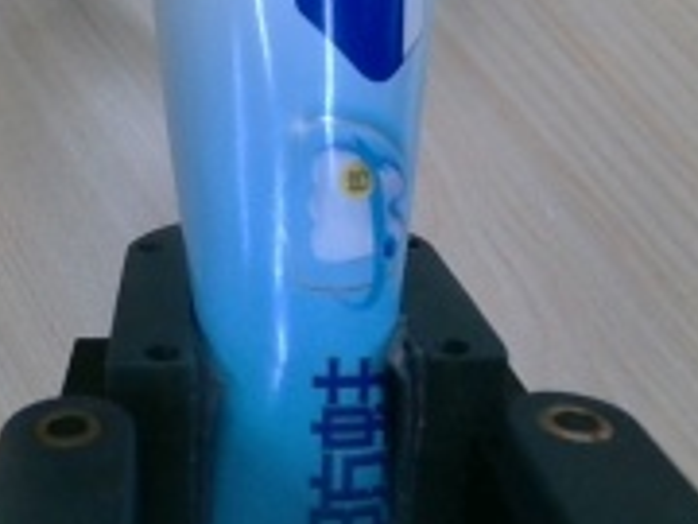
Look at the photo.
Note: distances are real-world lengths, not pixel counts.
How far from the point at (575, 440) is the point at (378, 17)? A rough figure will do. The distance from the point at (378, 17) to the point at (575, 440) is 4 centimetres.
What's the distance between the point at (1, 347) and the point at (451, 300)? A rough figure will do. The segment joining the point at (1, 347) and the point at (451, 300) has a length of 14 centimetres.
Relative to the camera, is the point at (378, 17) farther off than the point at (571, 382)? no
Estimate depth: the point at (451, 300). A rough figure will do. The point at (451, 300) sits 9 centimetres from the camera.
